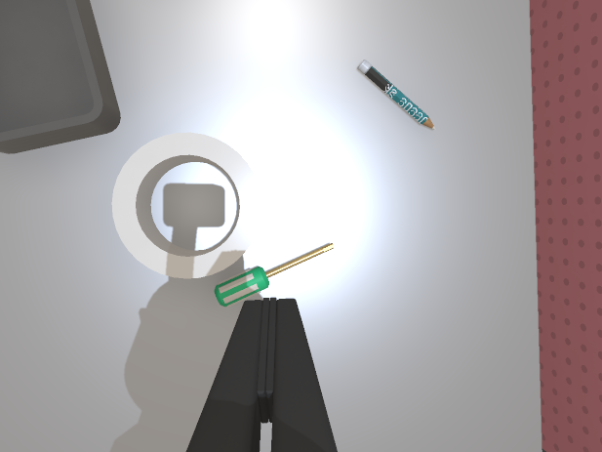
please estimate depth for the pencil at (395, 94)
(in m)
0.367 meters
Estimate depth: the screwdriver at (256, 280). (in m)
0.348 meters
What's farther from the viewpoint: the spot at (447, 363) or the tray at (47, 70)?
The spot at (447, 363)
